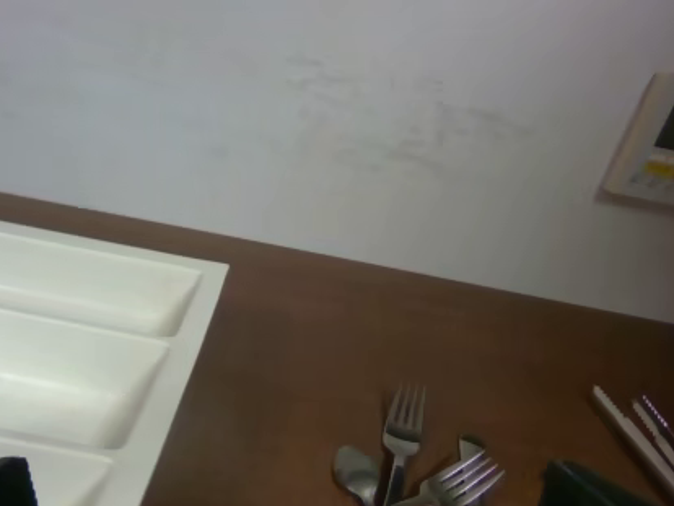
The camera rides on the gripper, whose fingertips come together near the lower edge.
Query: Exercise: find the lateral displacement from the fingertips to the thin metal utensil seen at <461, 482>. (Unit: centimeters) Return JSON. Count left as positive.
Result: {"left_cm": -11.5}
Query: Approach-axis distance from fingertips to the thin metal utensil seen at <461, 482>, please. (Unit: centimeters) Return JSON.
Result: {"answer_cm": 18.8}
